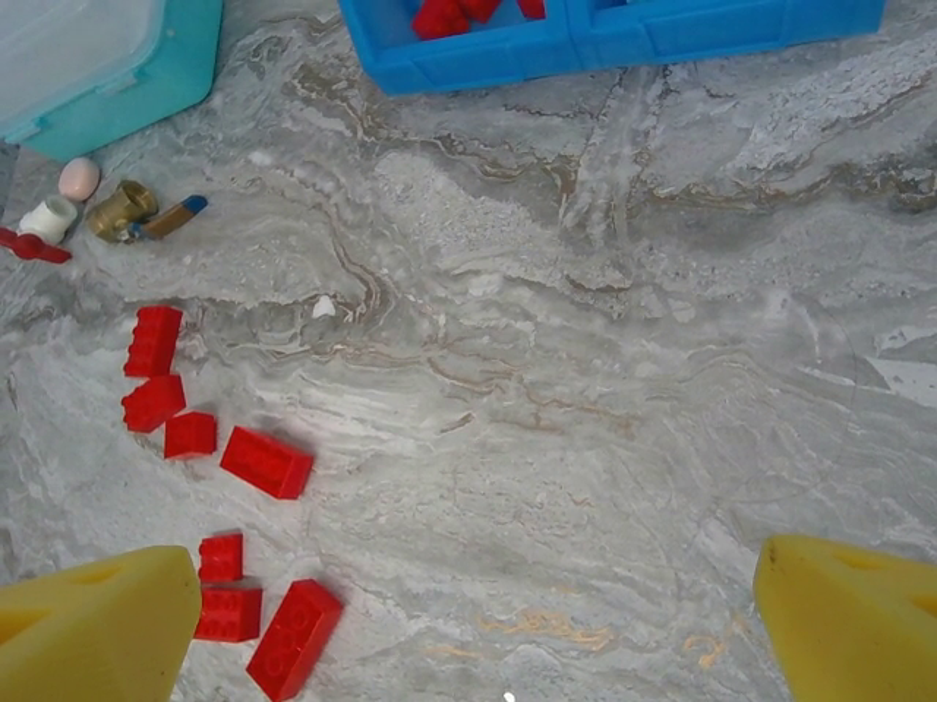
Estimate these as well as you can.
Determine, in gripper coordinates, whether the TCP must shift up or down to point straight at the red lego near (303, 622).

It's down in the gripper's frame.

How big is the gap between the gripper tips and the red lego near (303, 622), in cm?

That's about 30.2 cm.

